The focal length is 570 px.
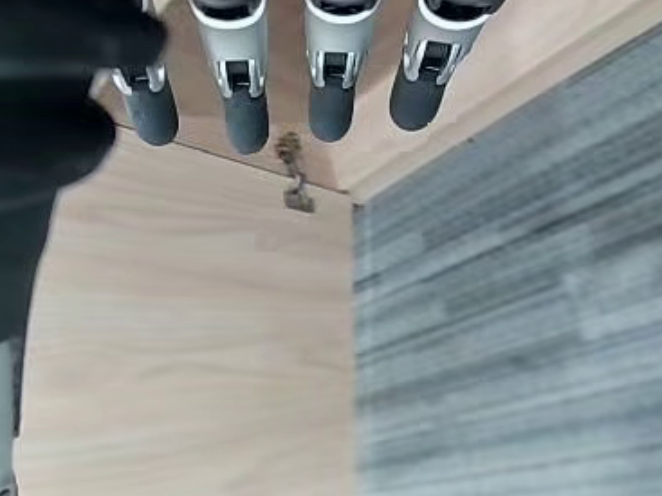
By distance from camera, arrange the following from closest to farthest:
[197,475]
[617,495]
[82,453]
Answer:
[82,453]
[197,475]
[617,495]

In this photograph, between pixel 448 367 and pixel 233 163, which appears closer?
pixel 233 163

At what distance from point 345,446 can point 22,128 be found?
0.754m

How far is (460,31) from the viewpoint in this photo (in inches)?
5.35

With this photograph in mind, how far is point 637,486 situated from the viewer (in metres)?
0.618

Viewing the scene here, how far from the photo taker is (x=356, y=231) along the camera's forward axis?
84.0 cm

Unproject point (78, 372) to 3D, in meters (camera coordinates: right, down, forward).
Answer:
(-0.217, 0.108, 0.459)

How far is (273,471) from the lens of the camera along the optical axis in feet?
2.083

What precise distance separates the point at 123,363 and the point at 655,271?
528 millimetres

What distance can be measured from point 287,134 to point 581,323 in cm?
39.7

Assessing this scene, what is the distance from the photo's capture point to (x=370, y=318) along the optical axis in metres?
0.812

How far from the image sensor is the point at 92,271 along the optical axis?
48.0 cm

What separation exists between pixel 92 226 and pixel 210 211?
0.145m

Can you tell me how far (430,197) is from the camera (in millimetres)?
780

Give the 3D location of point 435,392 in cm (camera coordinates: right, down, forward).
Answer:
(12.8, 18.2, 74.6)

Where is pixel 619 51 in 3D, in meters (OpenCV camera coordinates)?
(0.295, -0.205, 0.667)

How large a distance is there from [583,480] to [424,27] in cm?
63.2

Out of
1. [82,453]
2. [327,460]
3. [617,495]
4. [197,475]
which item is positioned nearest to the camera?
[82,453]

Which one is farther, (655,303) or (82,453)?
(655,303)

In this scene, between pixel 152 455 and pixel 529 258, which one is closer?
pixel 152 455

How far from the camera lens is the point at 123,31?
53mm

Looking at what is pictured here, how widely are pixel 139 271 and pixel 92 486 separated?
0.196 m

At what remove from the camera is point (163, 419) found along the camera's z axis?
20.64 inches
